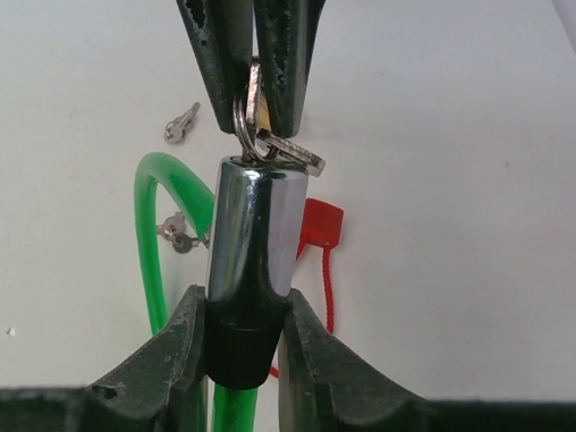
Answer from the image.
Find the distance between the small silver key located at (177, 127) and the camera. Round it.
39 centimeters.
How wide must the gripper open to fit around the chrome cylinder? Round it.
2 centimeters.
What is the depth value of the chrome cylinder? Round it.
11 centimeters.
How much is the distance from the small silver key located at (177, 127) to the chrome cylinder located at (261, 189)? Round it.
30 centimeters.
